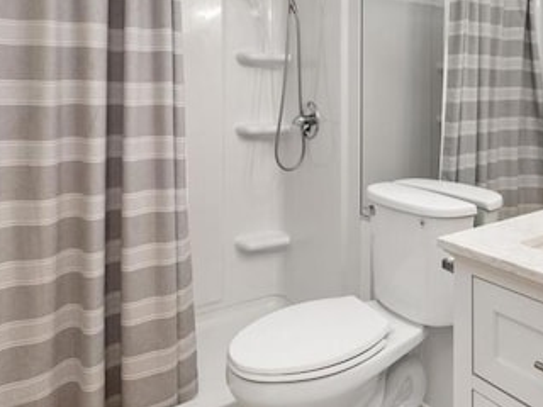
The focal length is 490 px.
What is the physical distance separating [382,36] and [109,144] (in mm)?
1040

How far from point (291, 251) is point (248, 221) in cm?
26

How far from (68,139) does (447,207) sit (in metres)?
1.21

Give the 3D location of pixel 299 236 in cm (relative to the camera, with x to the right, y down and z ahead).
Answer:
(15, 15, 238)

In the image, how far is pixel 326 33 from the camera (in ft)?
6.67

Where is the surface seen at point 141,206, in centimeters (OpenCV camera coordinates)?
(-41, 0, 174)

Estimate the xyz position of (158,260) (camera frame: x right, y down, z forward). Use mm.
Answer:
(-359, 182, 1782)

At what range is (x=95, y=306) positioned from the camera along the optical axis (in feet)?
5.69

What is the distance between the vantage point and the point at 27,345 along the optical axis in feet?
5.67

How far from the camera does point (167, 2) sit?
1678 millimetres

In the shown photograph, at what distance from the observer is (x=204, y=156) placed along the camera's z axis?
2.34 metres

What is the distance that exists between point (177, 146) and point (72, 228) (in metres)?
0.41

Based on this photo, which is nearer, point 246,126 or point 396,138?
point 396,138

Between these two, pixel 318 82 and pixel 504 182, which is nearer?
pixel 504 182

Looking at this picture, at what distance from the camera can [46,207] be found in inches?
65.5

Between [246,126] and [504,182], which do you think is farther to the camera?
[246,126]

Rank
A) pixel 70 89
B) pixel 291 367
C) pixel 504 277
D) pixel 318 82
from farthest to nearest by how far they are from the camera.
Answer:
pixel 318 82
pixel 70 89
pixel 291 367
pixel 504 277

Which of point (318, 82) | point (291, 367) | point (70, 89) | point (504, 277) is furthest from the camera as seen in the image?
point (318, 82)

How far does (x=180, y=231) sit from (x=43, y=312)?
458 millimetres

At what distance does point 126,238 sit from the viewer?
5.69 feet

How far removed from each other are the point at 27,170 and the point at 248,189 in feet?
3.28

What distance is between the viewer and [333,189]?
2.06 m

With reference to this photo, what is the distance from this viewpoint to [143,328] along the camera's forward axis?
1795 millimetres
